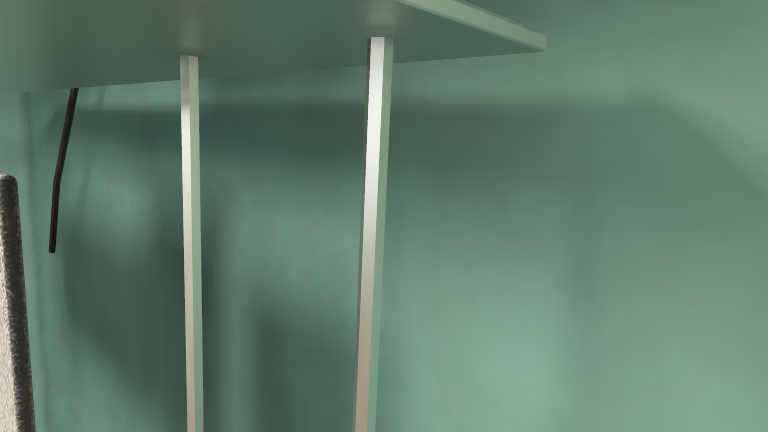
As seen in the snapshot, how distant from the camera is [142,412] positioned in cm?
173.7

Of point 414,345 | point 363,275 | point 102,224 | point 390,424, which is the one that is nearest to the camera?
point 363,275

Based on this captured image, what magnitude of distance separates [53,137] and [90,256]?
59.8 cm

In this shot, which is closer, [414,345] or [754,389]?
[754,389]

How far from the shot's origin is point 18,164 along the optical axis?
2.405 meters

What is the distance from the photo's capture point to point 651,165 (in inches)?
22.88

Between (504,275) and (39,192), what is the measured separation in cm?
247.0

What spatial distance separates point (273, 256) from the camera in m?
1.116

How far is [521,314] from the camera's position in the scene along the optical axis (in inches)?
28.03

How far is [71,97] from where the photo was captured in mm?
1651

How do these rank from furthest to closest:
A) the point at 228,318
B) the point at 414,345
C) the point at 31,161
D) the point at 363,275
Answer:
the point at 31,161 → the point at 228,318 → the point at 414,345 → the point at 363,275

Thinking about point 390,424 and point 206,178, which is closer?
point 390,424

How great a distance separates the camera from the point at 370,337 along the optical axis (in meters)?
0.484

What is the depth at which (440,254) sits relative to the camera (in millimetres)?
800

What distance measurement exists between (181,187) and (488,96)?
38.68 inches

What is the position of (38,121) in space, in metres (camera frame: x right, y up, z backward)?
(-1.583, 0.433, -2.287)

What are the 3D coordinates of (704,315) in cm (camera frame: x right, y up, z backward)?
(35.8, -11.1, -55.8)

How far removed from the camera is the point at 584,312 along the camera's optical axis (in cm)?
65.0

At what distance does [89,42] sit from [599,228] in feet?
2.080

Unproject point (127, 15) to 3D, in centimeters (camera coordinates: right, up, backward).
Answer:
(-20.5, 16.0, -39.9)

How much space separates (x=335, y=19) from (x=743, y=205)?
0.461m

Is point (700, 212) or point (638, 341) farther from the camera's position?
point (638, 341)

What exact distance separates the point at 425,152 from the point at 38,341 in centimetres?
267.0
